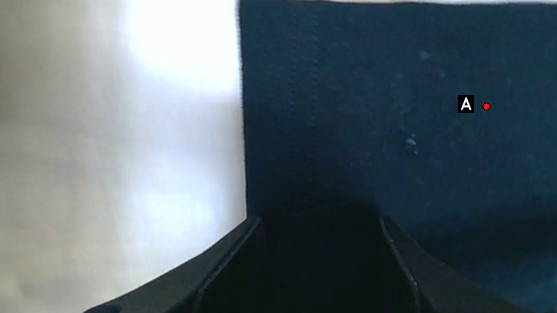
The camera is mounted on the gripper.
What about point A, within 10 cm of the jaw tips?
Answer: Yes.
